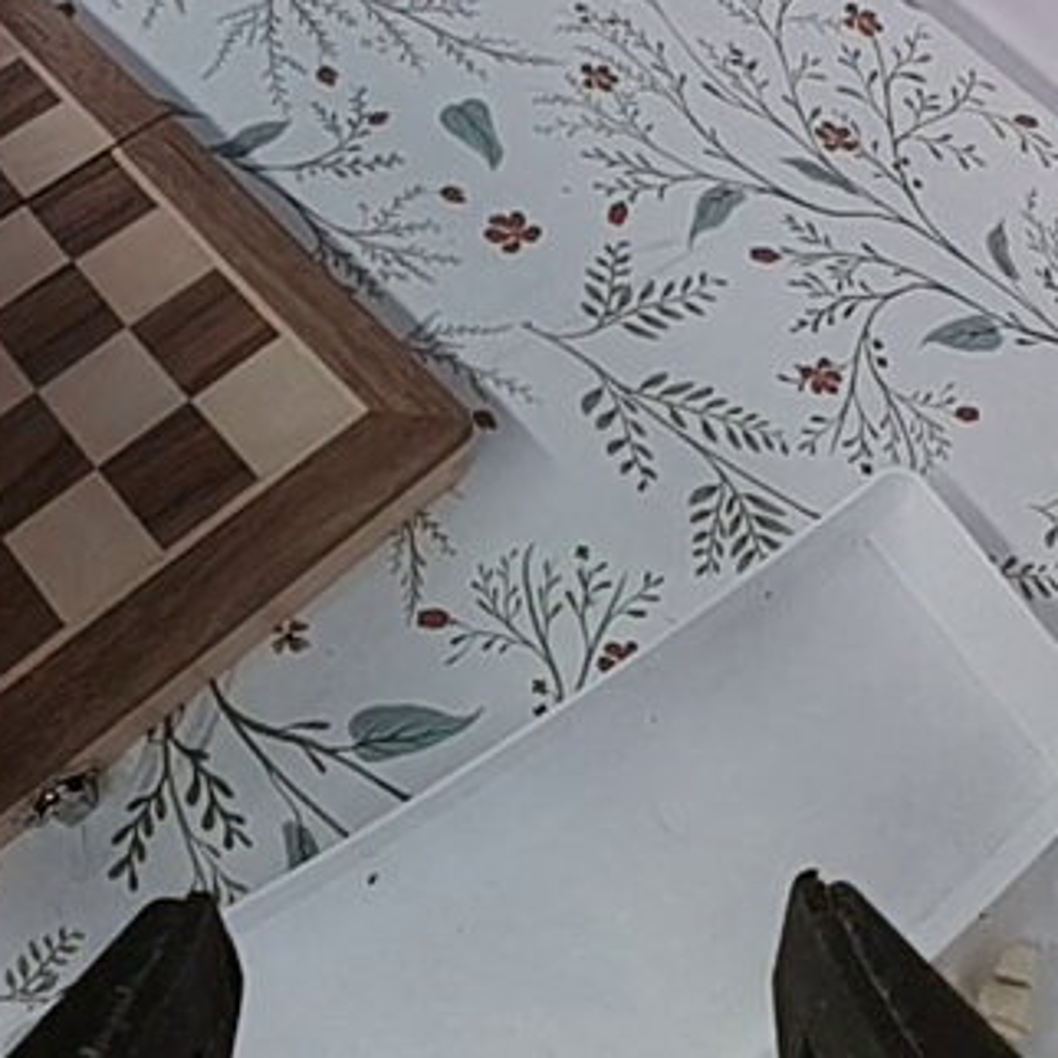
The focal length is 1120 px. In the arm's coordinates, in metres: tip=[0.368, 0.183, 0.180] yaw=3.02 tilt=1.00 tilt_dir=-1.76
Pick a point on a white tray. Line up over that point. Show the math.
White tray: pixel (520, 974)
Going straight down, the gripper lands at: (427, 975)
Error right in the image ≈ 0.022 m
Error up in the image ≈ 0.000 m
Image right, in the arm's axes = (cos(yaw), sin(yaw)) = (cos(3.02), sin(3.02)) = (-0.993, 0.121)
Image up, in the arm's axes = (-sin(yaw), cos(yaw)) = (-0.121, -0.993)
Move = error right * image right + error up * image up = 0.022 * (-0.993, 0.121) + 0.000 * (-0.121, -0.993) = (-0.022, 0.003) m
Target = tip + move = (0.368, 0.183) + (-0.022, 0.003) = (0.346, 0.186) m
Length of the move = sqrt((-0.022)^2 + 0.003^2) = 0.022 m
Lined up before moving (within 0.02 m)? 0.022 >= 0.02, so no
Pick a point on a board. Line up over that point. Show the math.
Board: pixel (14, 405)
Going straight down, the gripper lands at: (427, 975)
Error right in the image ≈ -0.111 m
Error up in the image ≈ 0.136 m
Image right, in the arm's axes = (cos(yaw), sin(yaw)) = (cos(3.02), sin(3.02)) = (-0.993, 0.121)
Image up, in the arm's axes = (-sin(yaw), cos(yaw)) = (-0.121, -0.993)
Move = error right * image right + error up * image up = -0.111 * (-0.993, 0.121) + 0.136 * (-0.121, -0.993) = (0.094, -0.148) m
Target = tip + move = (0.368, 0.183) + (0.094, -0.148) = (0.462, 0.035) m
Length of the move = sqrt(0.094^2 + (-0.148)^2) = 0.175 m
Lined up before moving (within 0.02 m)? 0.175 >= 0.02, so no
